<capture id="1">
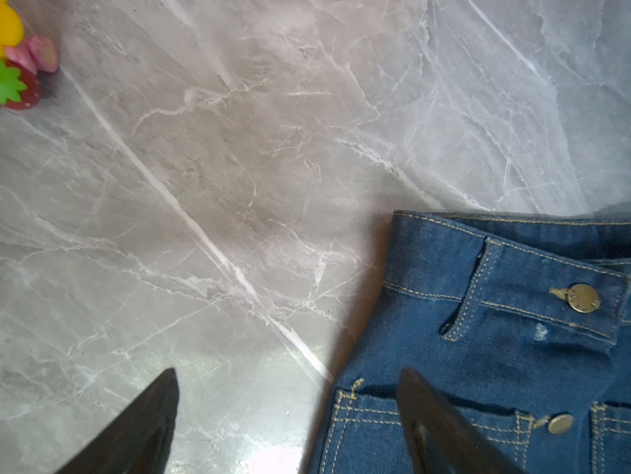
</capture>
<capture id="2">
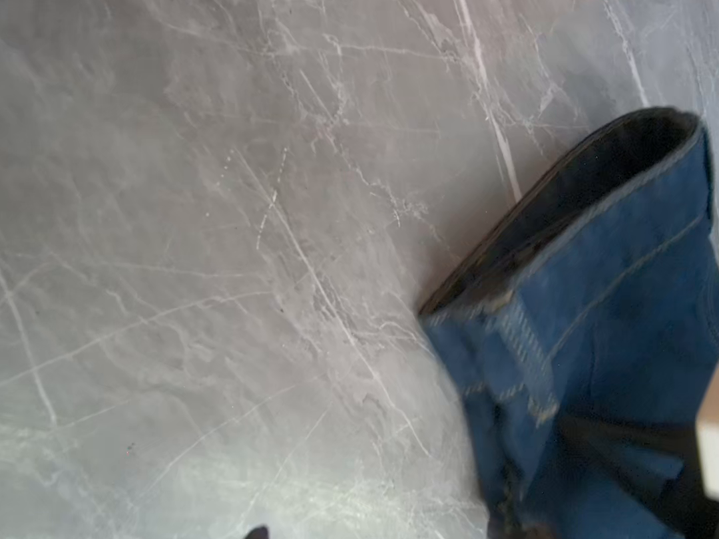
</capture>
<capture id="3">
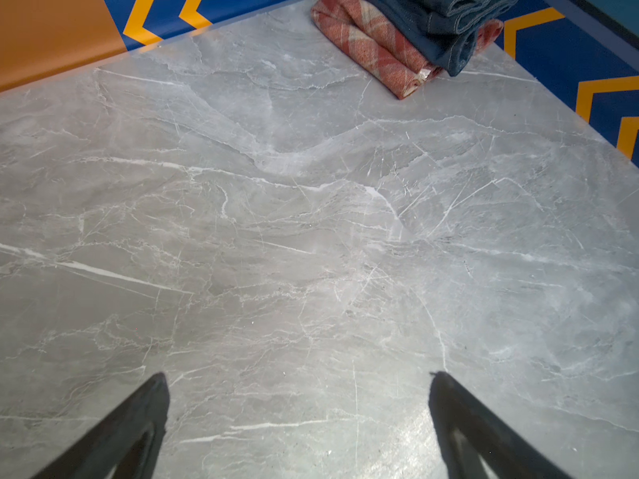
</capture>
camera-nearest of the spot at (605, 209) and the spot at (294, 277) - The spot at (294, 277)
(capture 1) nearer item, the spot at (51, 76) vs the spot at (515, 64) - The spot at (51, 76)
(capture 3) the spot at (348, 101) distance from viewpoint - 380 millimeters
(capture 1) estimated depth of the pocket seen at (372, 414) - 162 millimeters
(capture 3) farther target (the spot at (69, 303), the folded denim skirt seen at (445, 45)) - The folded denim skirt seen at (445, 45)
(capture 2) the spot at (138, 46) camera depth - 171 millimeters
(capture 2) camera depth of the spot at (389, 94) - 207 millimeters
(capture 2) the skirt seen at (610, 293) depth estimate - 200 millimeters
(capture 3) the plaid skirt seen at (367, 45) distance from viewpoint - 391 millimeters
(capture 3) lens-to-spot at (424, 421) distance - 256 millimeters
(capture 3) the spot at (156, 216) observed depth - 277 millimeters
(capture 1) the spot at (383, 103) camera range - 177 millimeters
